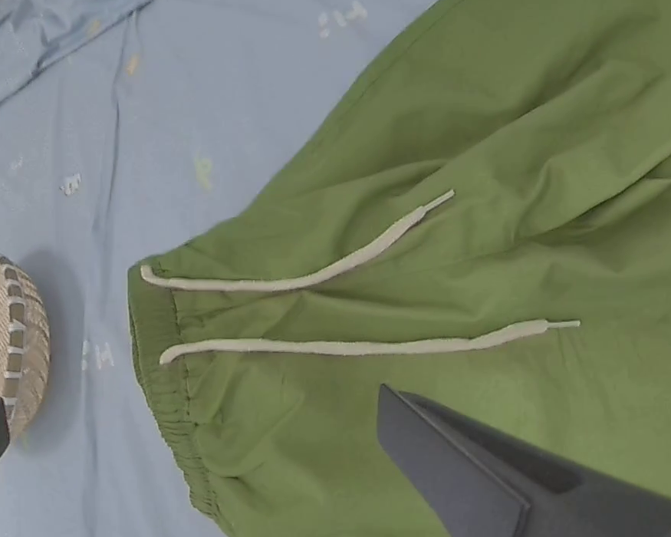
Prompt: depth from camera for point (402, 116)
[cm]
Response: 30.1 centimeters

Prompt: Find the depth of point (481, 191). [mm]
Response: 233 millimeters

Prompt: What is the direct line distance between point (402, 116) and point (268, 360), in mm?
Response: 202 millimeters

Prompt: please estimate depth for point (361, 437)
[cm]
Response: 25.1 centimeters

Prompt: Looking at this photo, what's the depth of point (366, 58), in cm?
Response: 33.0 centimeters

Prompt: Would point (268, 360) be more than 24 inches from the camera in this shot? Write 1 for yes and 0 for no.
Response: 0

